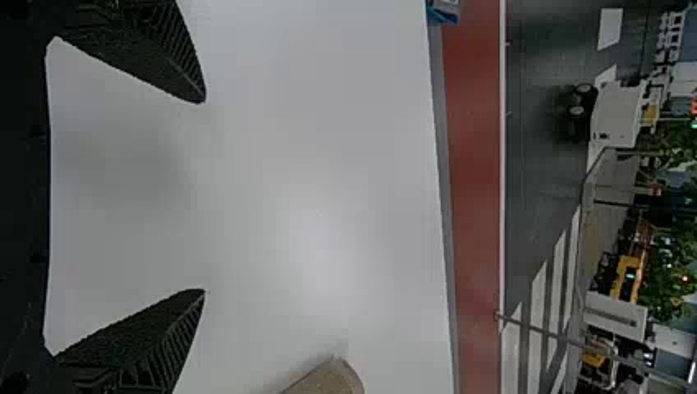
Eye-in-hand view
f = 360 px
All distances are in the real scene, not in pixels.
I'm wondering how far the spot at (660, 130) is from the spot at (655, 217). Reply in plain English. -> That's roughly 372cm.
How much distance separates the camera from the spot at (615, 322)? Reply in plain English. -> It's about 591cm away.
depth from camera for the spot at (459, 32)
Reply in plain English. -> 208cm.
